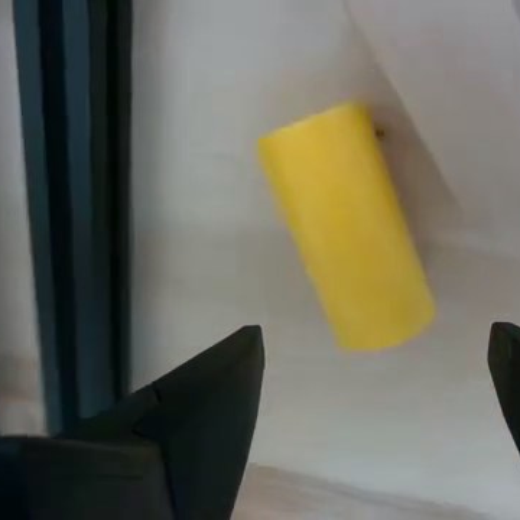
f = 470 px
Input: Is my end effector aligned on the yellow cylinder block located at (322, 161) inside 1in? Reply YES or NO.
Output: NO
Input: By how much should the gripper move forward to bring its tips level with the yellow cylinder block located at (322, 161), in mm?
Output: About 19mm
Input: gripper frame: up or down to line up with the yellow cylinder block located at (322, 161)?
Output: Up
